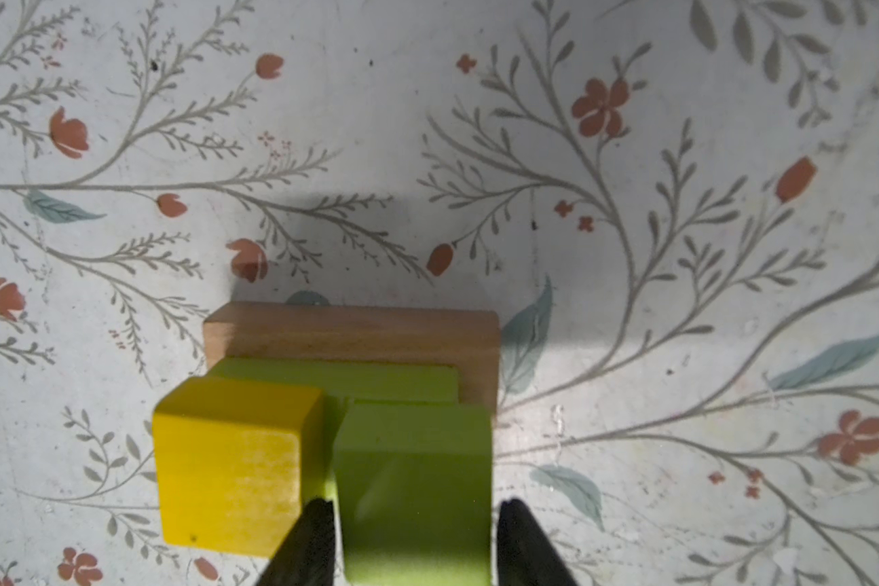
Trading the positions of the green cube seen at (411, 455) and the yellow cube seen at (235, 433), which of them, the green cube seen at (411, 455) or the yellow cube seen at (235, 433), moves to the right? the yellow cube
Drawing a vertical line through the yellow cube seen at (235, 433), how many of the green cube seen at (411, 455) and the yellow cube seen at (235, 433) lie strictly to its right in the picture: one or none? one
